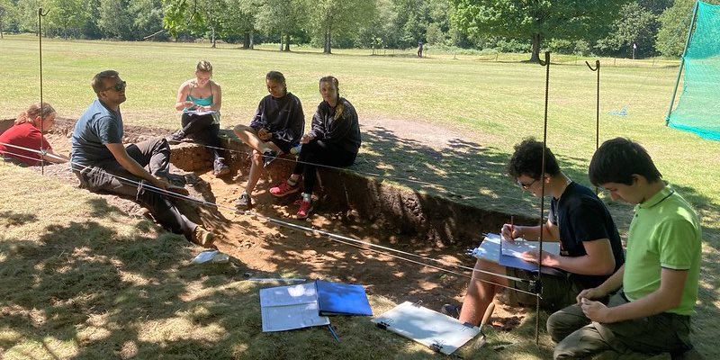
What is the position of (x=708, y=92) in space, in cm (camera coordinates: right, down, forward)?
(879, -221, 1452)

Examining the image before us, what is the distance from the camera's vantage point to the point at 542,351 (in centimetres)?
347

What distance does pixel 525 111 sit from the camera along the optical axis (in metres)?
14.5

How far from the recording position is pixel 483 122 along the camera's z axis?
12617mm

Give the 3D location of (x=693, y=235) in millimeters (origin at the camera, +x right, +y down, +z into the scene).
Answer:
(1562, 259, 2699)

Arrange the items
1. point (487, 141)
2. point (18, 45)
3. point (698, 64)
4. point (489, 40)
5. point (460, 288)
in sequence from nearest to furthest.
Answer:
point (460, 288), point (487, 141), point (698, 64), point (18, 45), point (489, 40)

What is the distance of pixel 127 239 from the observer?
16.4ft

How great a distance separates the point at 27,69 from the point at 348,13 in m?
52.7

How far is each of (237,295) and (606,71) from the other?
3715cm

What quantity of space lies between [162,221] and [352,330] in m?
3.01

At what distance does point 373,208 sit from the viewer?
7293mm

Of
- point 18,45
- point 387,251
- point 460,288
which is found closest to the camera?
point 460,288

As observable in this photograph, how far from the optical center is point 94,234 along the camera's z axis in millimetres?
5051

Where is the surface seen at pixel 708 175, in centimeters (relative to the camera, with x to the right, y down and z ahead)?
(541, -6, 894)

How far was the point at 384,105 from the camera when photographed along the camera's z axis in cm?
1363

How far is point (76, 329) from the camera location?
3.65 metres

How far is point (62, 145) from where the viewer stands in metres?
9.79

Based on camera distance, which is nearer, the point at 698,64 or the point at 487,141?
the point at 487,141

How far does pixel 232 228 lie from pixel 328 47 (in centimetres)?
6026

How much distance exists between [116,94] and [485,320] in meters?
4.38

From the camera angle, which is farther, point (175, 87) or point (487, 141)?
point (175, 87)

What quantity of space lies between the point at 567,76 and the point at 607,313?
28234 millimetres

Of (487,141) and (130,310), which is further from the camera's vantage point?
(487,141)
